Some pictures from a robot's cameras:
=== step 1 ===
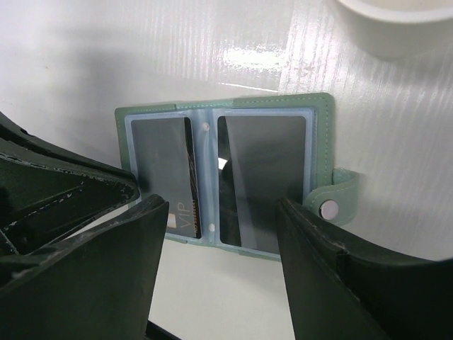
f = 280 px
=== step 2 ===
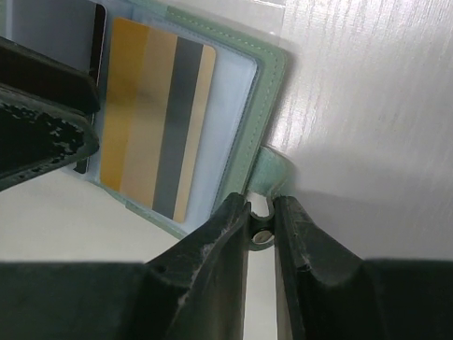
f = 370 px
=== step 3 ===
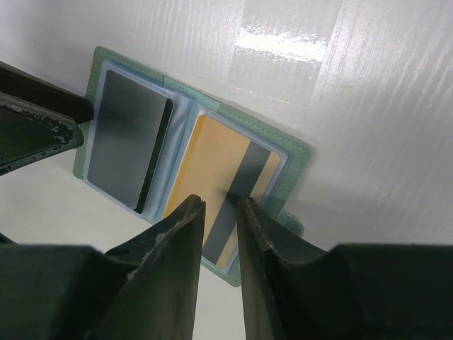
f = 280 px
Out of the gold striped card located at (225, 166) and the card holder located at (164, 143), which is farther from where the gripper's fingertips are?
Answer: card holder
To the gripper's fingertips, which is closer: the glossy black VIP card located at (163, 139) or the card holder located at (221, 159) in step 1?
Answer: card holder
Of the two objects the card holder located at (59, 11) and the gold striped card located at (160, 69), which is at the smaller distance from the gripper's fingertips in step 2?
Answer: gold striped card
